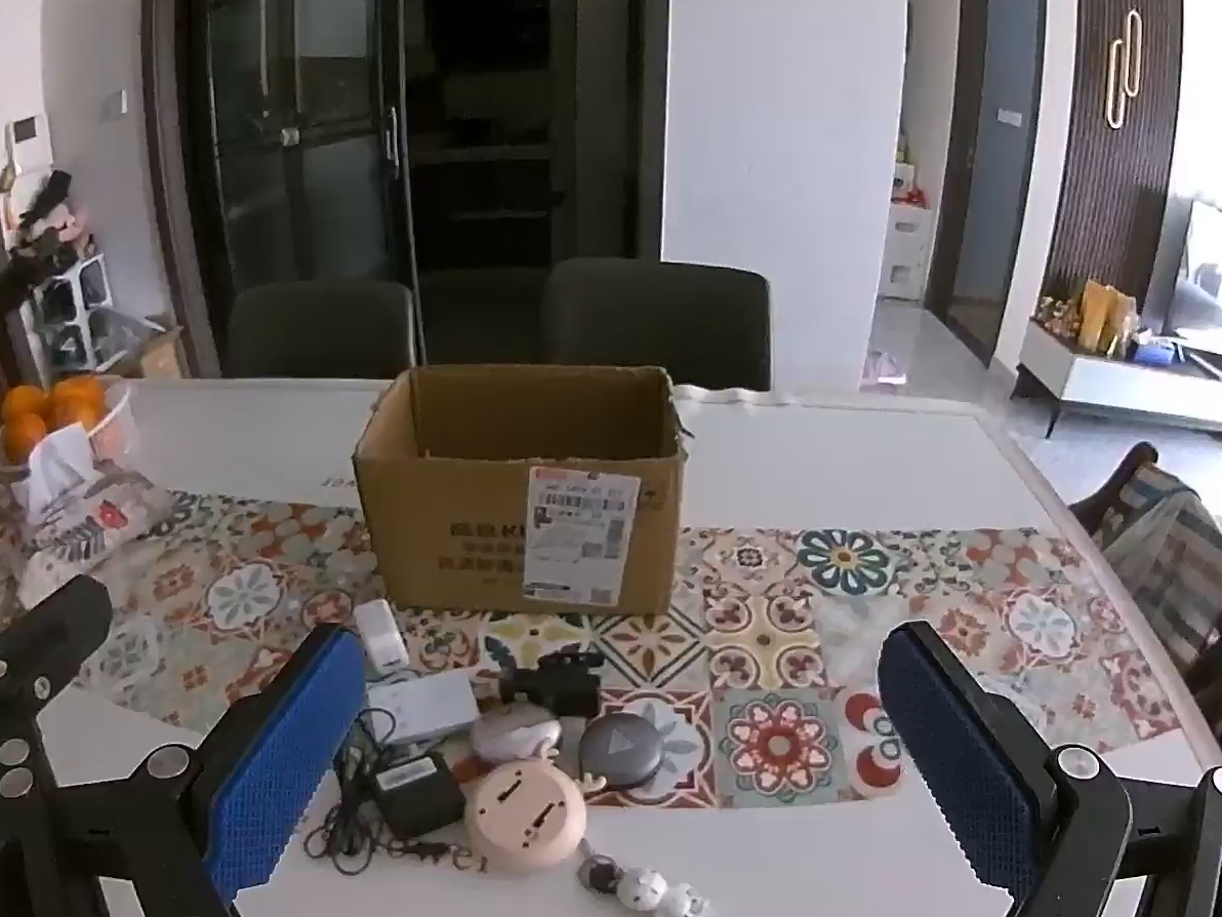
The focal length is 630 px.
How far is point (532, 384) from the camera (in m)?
0.549
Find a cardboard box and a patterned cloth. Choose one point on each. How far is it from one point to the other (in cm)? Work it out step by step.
Cardboard box: at (512, 488), depth ≈ 43.0 cm
Patterned cloth: at (751, 679), depth ≈ 44.9 cm
Offset in the image plane ≈ 22.7 cm
Depth offset = 44.9 - 43.0 = 1.9 cm
Distance = √(offset in the image plane² + depth offset²) = √(22.7² + 1.9²) = 22.8 cm
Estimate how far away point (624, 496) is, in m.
0.433
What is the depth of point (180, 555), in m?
0.533
